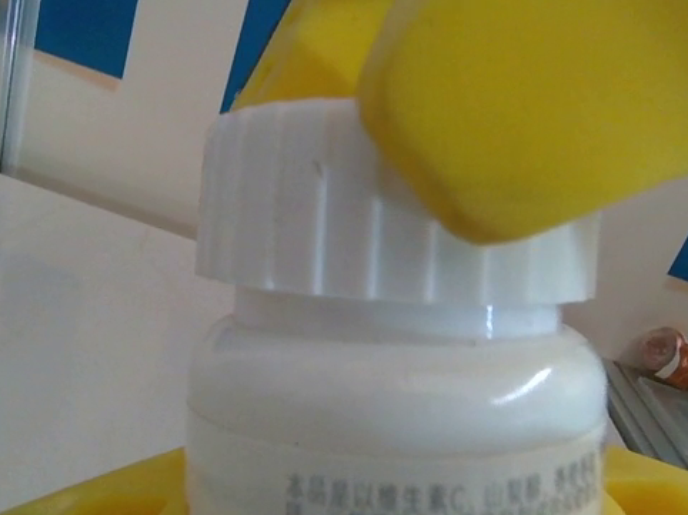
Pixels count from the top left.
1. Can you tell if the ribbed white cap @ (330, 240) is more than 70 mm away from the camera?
No.
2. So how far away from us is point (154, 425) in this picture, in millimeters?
Roughly 349 mm.
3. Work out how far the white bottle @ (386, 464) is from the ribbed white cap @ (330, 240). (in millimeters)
Roughly 21 mm.
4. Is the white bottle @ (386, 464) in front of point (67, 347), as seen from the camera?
Yes.
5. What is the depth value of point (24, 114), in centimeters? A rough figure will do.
Roughly 64 cm.
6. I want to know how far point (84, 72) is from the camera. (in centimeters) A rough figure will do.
Roughly 62 cm.
